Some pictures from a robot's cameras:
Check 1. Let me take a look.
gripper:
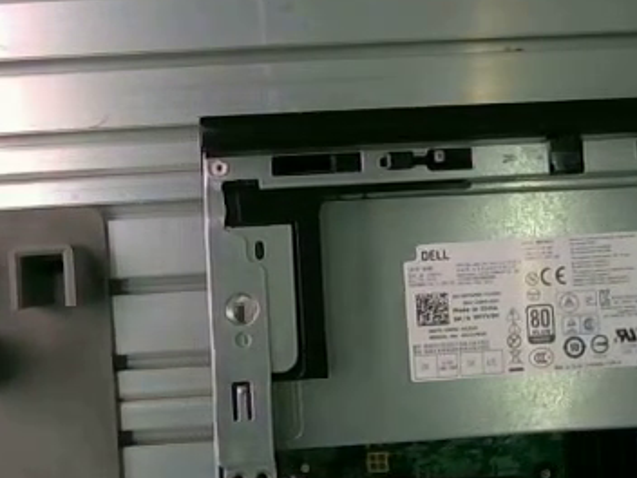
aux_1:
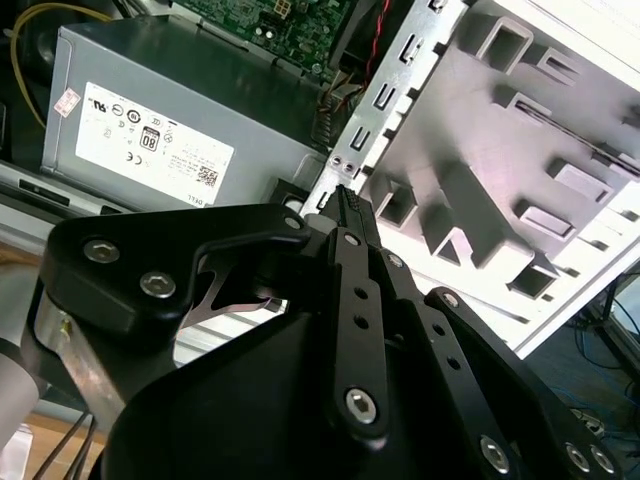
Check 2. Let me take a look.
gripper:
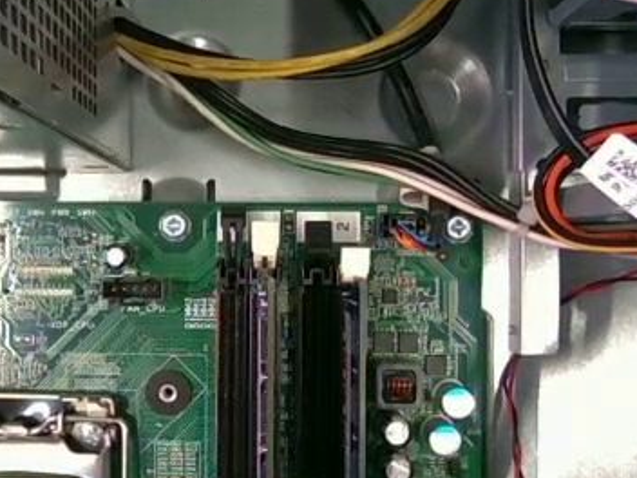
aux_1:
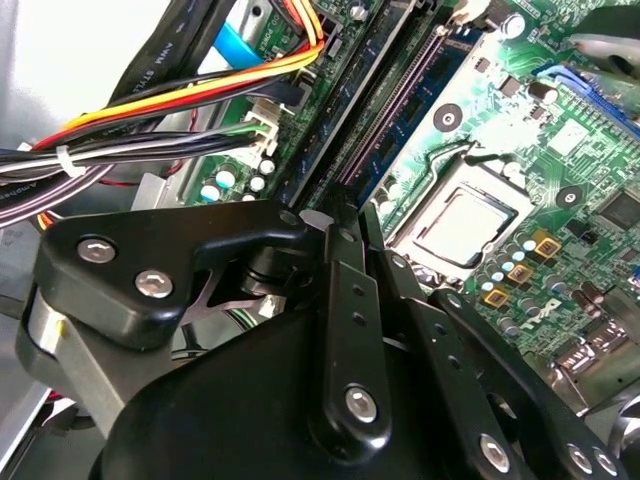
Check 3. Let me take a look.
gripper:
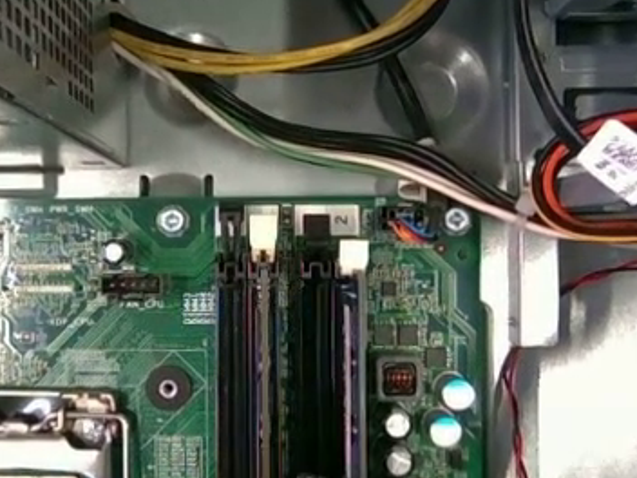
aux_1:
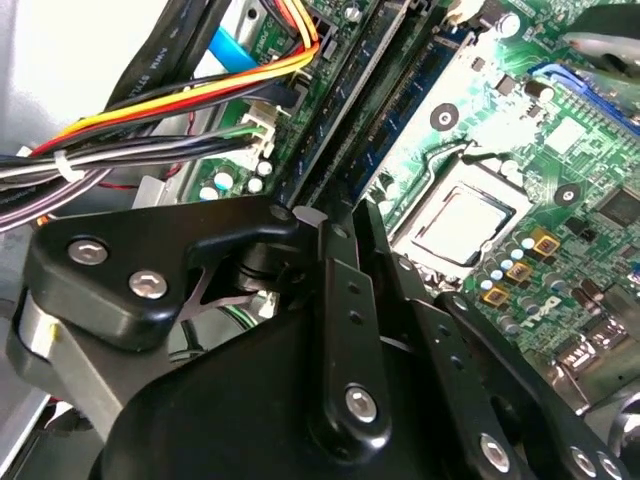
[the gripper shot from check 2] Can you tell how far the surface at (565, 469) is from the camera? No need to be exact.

0.20 metres

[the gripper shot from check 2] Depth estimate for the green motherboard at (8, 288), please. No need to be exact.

0.18 metres

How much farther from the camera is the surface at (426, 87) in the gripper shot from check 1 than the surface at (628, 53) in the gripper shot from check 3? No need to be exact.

0.20 metres

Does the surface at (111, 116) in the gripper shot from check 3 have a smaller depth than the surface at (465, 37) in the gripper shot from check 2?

yes

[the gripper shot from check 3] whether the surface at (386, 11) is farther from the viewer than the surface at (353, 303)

yes

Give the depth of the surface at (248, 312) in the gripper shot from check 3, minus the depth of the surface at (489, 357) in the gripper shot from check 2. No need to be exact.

-0.03 metres

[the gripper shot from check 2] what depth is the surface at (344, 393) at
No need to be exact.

0.17 metres

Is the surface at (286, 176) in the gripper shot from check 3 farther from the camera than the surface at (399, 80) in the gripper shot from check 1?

no

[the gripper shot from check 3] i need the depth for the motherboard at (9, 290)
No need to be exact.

0.18 metres

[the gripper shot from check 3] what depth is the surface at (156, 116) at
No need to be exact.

0.19 metres

